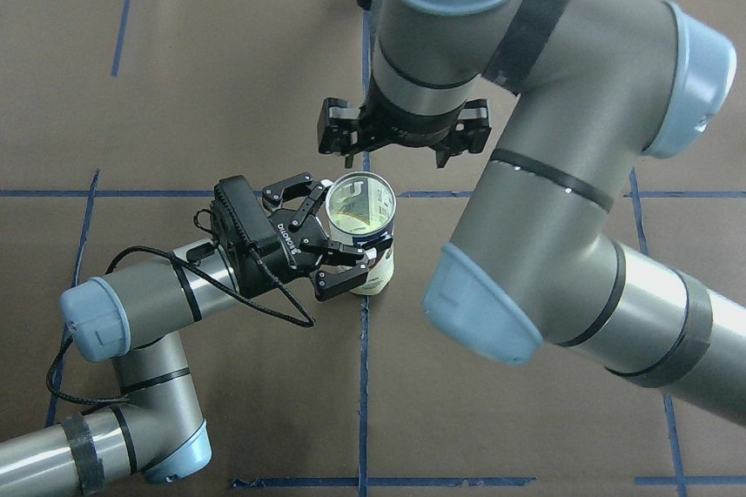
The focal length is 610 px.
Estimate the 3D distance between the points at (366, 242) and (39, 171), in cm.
56.1
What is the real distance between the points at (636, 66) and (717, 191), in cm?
68.7
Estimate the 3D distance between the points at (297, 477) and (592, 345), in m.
0.508
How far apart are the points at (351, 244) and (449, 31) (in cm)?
33.9
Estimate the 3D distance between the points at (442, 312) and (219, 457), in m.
0.526
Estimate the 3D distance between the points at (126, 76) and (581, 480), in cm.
89.1
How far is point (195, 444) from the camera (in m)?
0.656
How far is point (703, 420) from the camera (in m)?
0.789
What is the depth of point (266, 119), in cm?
94.1
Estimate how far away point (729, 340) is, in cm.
36.9
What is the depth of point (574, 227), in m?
0.328
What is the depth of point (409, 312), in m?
0.834
